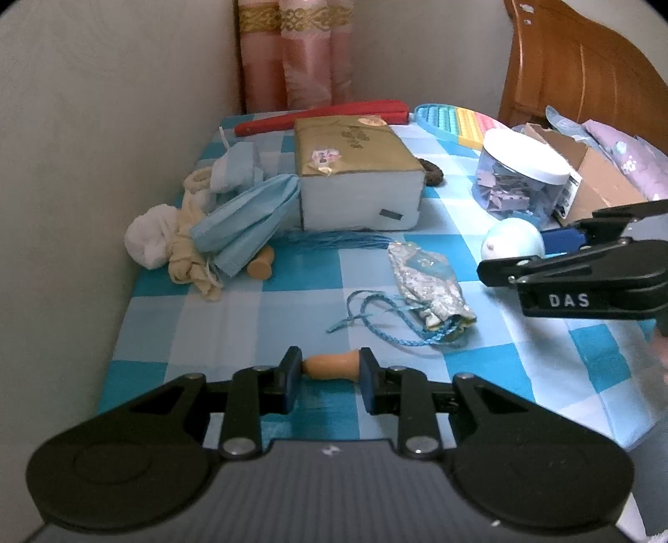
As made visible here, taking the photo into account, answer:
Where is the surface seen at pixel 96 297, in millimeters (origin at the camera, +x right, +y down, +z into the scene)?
(-157, 11, 165)

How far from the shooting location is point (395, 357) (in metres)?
0.177

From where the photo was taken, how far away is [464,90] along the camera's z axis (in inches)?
40.06

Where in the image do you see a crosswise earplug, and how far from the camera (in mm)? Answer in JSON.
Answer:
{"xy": [330, 366], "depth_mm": 152}

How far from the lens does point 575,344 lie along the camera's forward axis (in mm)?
176

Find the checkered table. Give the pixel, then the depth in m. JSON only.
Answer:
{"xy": [259, 309], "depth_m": 0.201}

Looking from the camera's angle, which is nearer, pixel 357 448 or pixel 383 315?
pixel 357 448

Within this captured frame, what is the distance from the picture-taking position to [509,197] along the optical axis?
25.7 cm

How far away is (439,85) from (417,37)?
8.72 inches

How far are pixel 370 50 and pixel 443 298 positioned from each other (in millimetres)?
1133

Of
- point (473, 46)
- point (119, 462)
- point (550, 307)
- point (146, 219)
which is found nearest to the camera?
point (119, 462)

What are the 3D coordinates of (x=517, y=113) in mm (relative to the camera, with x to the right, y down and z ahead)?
(714, -643, 910)

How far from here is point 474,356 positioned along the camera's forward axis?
17.6 centimetres

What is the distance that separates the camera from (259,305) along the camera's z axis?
0.203 meters

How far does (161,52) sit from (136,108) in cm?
8.4

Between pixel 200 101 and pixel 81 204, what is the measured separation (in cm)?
28.6

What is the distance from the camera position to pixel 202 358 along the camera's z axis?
17.4 centimetres

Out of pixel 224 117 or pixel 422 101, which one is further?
pixel 422 101

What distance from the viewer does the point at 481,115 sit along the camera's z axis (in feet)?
1.646
